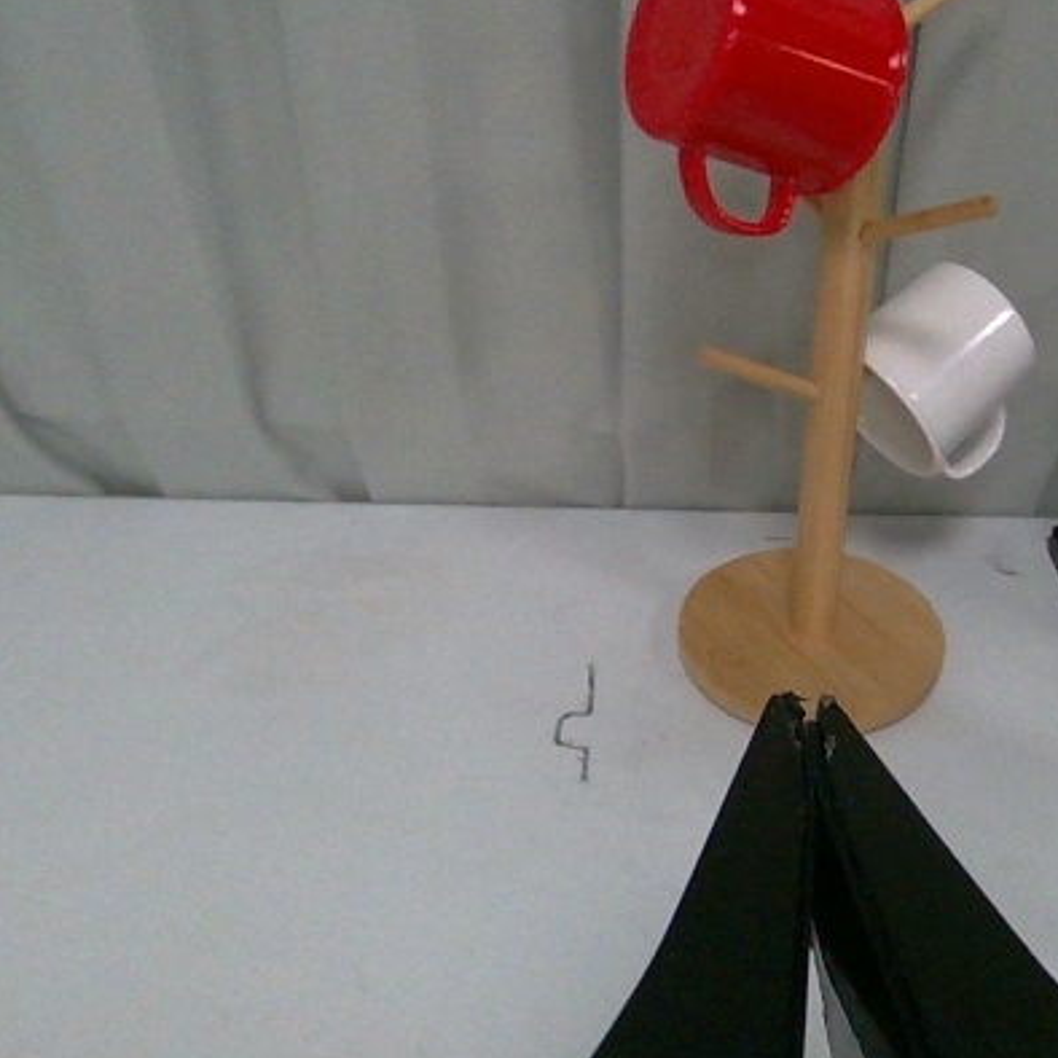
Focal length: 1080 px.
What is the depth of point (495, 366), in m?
0.540
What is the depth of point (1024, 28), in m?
0.429
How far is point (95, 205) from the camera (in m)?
0.480
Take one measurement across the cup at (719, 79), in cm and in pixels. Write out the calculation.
Physical size ≈ 8.9 cm
Endpoints: (625, 50), (884, 131)
Size in pixels = √((884 - 625)² + (131 - 50)²) = 271 px
